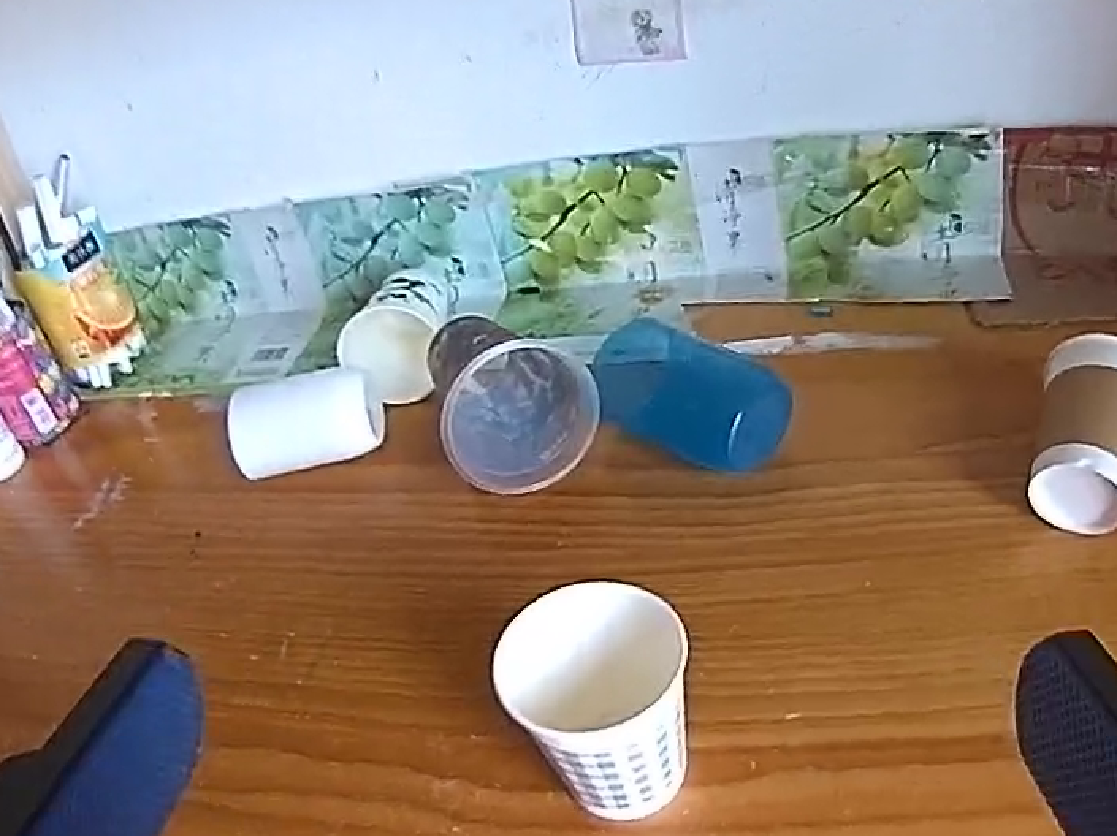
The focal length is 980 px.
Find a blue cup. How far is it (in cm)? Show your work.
Position in the image: (699, 415)
Opposite edges: (591, 355), (783, 439)
Size in pixels = √((783 - 591)² + (439 - 355)²) = 210 px
Actual size ≈ 11.8 cm
Distance from the camera = focal length · actual size / size in pixels = 980 · 11.8 / 210 = 55.1 cm
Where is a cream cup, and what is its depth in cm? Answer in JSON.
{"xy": [390, 339], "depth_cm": 63.4}
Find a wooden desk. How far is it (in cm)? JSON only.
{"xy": [854, 827], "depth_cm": 35.5}
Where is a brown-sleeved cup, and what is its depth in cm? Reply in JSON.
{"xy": [1095, 431], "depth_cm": 43.3}
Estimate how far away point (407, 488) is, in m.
0.583
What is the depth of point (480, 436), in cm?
55.0
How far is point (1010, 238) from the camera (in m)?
0.653
